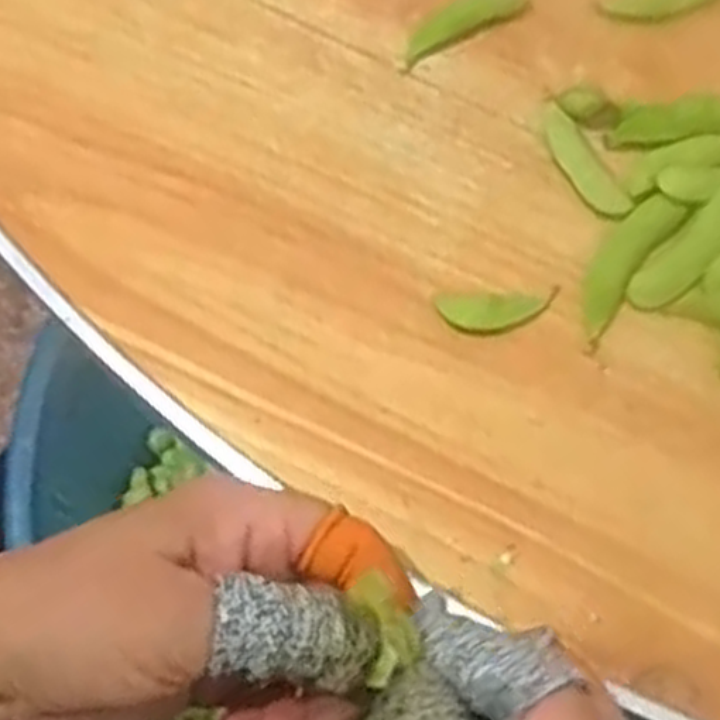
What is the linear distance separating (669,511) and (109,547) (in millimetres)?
159

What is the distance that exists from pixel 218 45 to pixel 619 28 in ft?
0.44

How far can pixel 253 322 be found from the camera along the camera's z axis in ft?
1.13

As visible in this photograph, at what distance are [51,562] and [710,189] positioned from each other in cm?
22.4

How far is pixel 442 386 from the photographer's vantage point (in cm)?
33.5

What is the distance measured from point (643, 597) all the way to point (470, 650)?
3.34 inches

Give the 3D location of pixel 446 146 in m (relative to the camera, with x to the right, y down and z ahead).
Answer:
(0.029, -0.069, 0.366)

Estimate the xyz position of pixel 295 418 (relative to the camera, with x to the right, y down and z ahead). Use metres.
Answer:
(-0.019, 0.018, 0.334)

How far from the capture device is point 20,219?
35.9 cm

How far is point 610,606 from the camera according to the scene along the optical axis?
30.9 cm

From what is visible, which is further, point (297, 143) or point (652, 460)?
point (297, 143)

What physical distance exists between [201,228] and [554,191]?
11.4 centimetres

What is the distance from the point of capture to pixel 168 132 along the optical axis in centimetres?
37.0

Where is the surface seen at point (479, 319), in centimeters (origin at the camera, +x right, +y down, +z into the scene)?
(3.7, -1.2, 33.5)

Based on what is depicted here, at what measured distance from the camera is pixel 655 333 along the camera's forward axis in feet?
1.11

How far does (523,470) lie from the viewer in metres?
0.32

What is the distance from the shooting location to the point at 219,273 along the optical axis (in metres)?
0.35

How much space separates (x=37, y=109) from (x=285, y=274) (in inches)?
3.99

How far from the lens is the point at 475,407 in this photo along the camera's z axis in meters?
0.33
